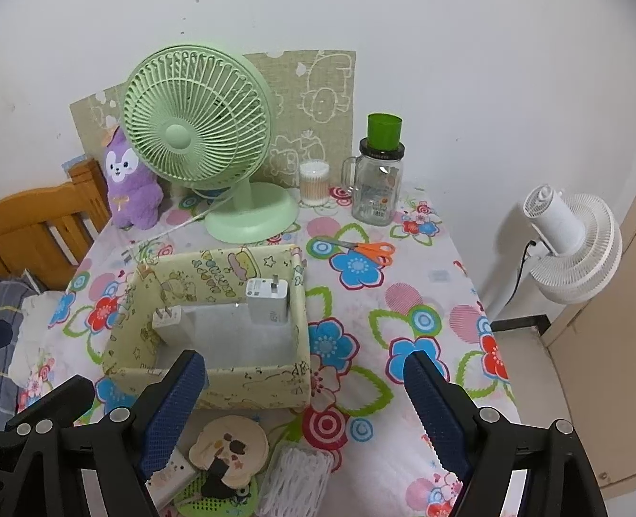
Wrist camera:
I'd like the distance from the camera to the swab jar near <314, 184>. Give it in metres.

Approx. 0.514 m

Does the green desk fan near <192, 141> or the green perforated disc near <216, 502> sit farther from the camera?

The green desk fan

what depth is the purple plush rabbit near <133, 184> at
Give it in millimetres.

Approx. 458 mm

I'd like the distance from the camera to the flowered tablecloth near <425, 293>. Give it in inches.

Approx. 15.6 in

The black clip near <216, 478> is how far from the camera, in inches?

Approx. 8.2 in

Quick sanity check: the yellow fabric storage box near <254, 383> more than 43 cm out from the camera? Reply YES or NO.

NO

